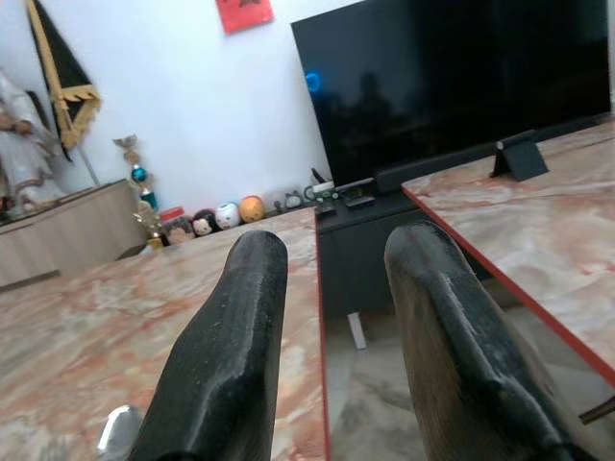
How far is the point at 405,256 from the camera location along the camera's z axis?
0.096m

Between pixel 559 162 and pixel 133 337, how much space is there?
0.830 meters

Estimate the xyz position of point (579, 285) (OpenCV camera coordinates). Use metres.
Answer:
(0.270, 0.058, 0.384)

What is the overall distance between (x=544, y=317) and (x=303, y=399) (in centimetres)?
24.4

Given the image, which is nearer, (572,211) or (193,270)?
(572,211)

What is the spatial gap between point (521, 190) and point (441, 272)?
27.27 inches

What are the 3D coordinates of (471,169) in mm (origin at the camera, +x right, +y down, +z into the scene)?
(372, -136, 890)

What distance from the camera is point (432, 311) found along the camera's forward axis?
2.83 inches

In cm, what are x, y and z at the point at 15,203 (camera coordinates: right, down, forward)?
(-107.3, -9.1, 139.7)

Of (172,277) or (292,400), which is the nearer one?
(292,400)

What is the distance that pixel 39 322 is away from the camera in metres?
0.753

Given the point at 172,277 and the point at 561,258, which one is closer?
the point at 561,258

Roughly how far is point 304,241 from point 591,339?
50.9cm

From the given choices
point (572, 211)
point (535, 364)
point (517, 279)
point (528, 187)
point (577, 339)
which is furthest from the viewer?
point (528, 187)

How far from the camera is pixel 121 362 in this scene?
1.656 ft

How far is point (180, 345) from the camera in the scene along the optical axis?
2.55 inches

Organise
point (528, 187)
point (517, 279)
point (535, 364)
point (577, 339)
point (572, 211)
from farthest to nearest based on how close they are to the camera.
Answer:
1. point (528, 187)
2. point (572, 211)
3. point (517, 279)
4. point (577, 339)
5. point (535, 364)

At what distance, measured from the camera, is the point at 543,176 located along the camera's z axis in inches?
27.90

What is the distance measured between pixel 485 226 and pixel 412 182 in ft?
1.225

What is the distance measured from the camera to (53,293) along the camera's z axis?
926mm

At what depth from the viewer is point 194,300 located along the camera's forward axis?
24.99 inches

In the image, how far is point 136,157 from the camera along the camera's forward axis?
1631 millimetres

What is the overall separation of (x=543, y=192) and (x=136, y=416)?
0.657 metres
